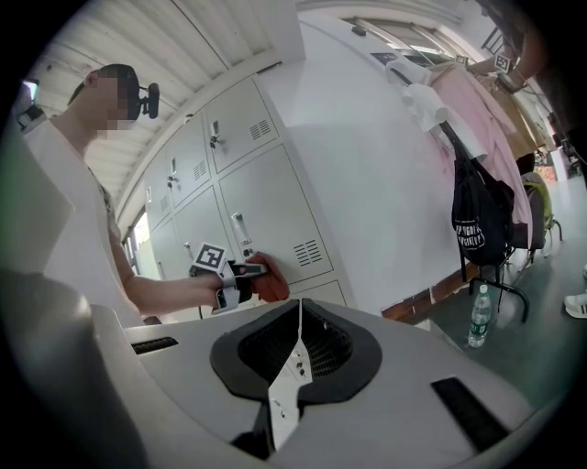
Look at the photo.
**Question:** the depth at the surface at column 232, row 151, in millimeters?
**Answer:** 432 millimeters

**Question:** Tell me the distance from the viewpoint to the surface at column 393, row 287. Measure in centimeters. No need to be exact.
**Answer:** 73 centimeters

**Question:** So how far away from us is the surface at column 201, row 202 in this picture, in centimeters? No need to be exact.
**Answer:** 47 centimeters

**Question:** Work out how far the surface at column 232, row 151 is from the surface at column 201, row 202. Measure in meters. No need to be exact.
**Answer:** 0.23 meters

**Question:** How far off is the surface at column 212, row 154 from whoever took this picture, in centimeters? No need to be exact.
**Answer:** 45 centimeters

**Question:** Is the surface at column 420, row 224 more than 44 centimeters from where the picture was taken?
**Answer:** yes

